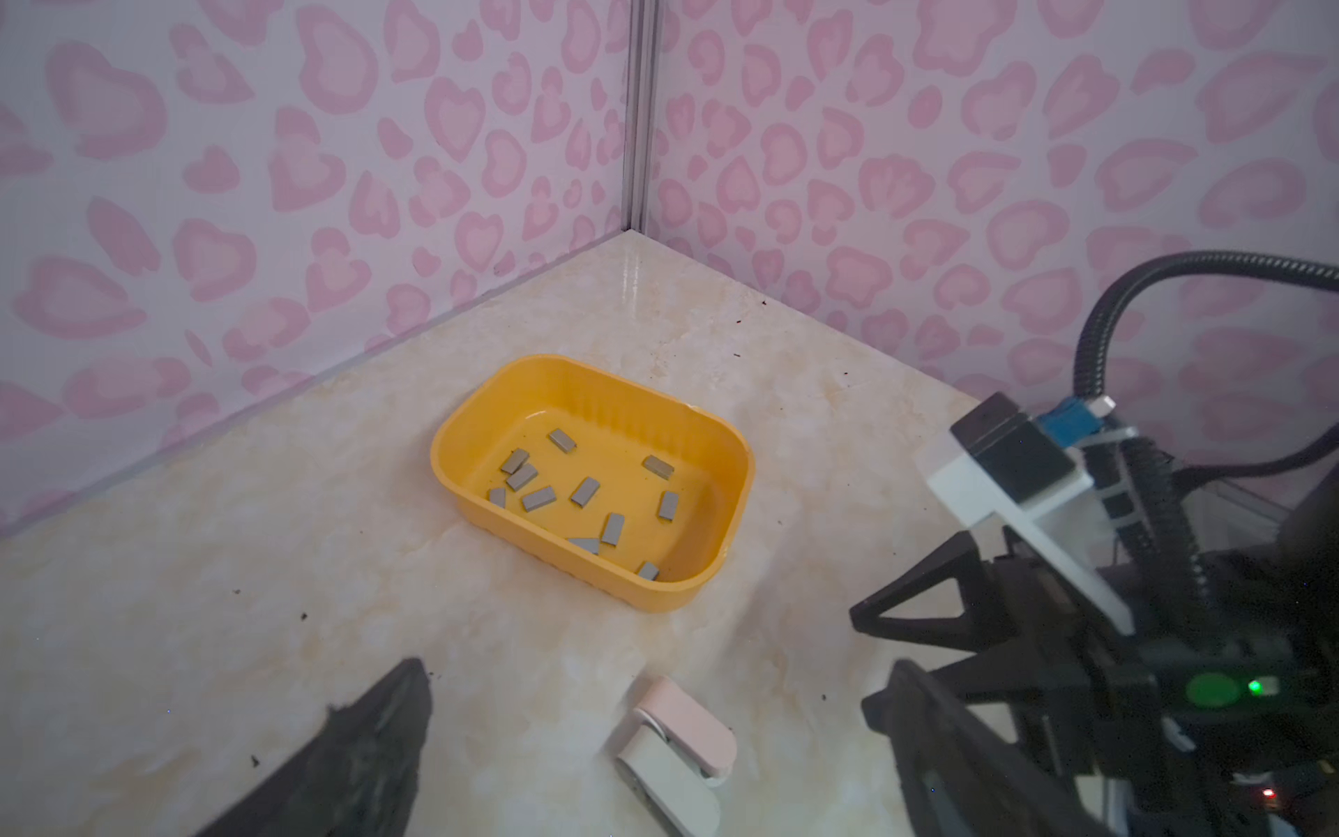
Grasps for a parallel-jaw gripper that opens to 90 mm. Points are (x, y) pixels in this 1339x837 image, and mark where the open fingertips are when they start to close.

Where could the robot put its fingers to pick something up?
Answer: [[503, 567], [536, 518]]

